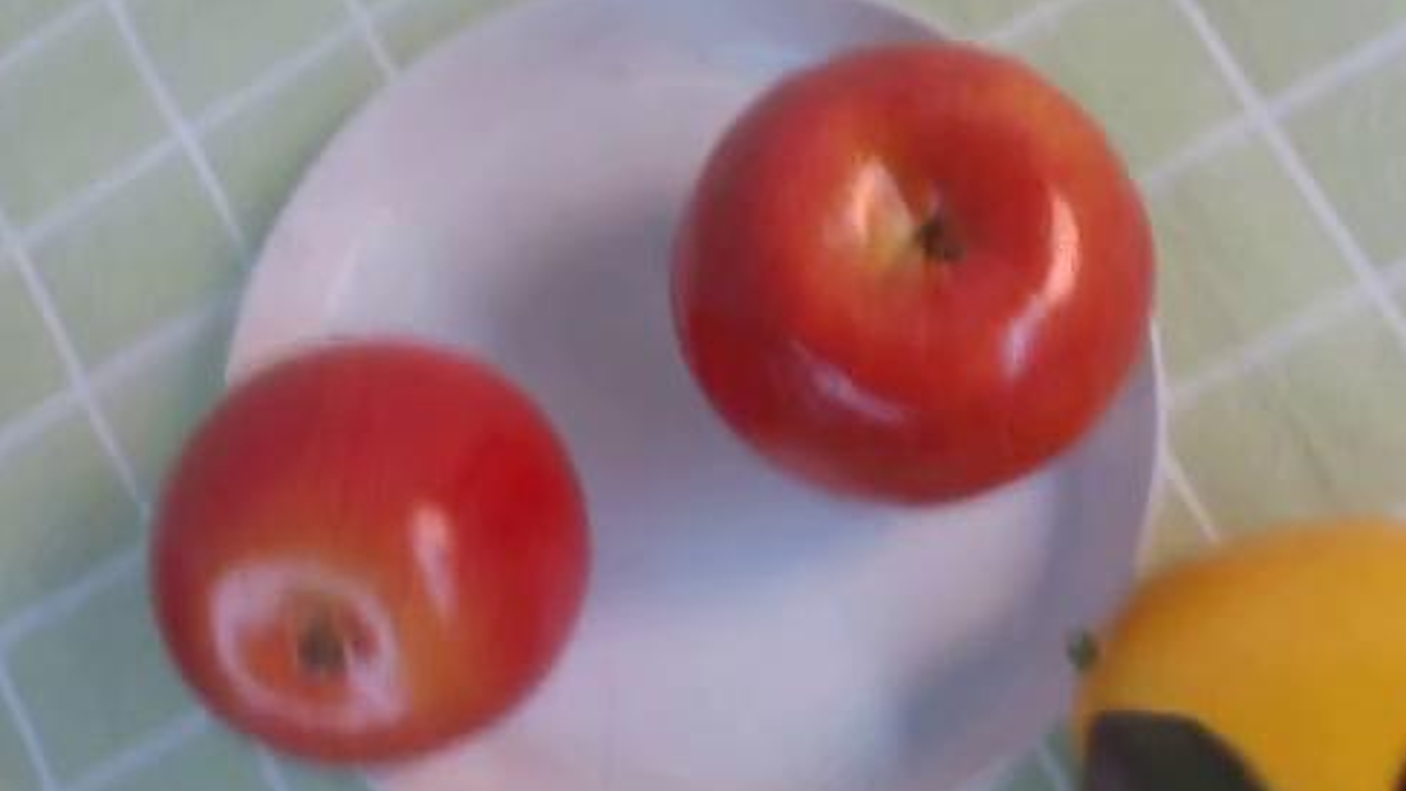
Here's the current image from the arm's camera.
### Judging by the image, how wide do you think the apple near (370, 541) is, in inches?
3.0

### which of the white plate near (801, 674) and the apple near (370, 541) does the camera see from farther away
white plate

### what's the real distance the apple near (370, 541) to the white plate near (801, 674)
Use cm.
9.9

